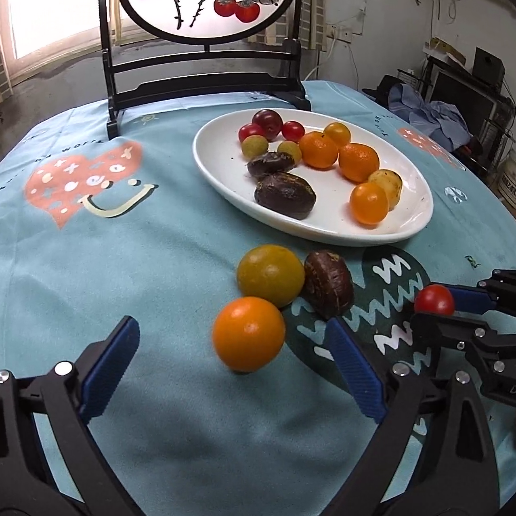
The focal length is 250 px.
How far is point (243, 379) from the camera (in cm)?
12.2
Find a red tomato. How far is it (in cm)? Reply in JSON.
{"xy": [434, 299], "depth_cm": 11.3}
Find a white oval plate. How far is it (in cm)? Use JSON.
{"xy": [221, 162], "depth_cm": 24.2}
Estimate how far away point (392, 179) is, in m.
0.189
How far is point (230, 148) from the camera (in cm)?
26.3
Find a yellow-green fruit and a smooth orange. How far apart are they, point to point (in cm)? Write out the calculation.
Yellow-green fruit: pixel (271, 271), depth ≈ 13.3 cm
Smooth orange: pixel (248, 332), depth ≈ 11.0 cm
Offset in the image plane ≈ 2.9 cm
Depth offset = 13.3 - 11.0 = 2.3 cm
Straight-line distance = √(offset in the image plane² + depth offset²) = √(2.9² + 2.3²) = 3.7 cm
